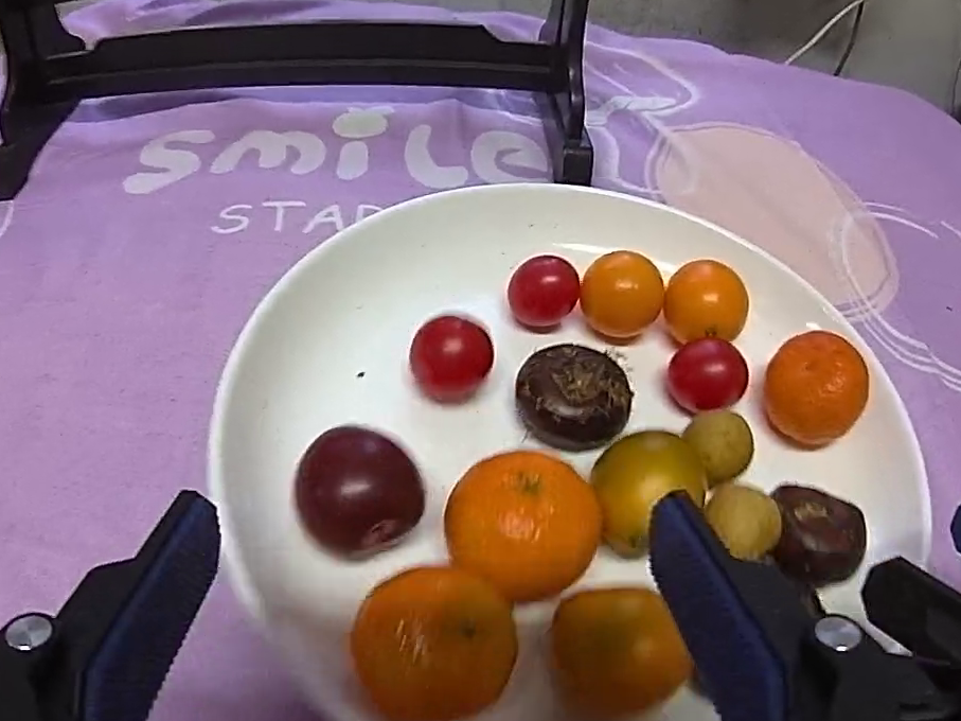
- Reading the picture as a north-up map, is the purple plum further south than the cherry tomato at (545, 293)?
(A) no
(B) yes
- B
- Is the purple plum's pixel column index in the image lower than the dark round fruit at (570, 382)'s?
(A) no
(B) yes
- B
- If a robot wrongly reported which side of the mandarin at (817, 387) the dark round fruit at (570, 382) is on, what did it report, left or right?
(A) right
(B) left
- A
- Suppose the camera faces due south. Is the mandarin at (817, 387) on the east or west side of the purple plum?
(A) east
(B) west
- B
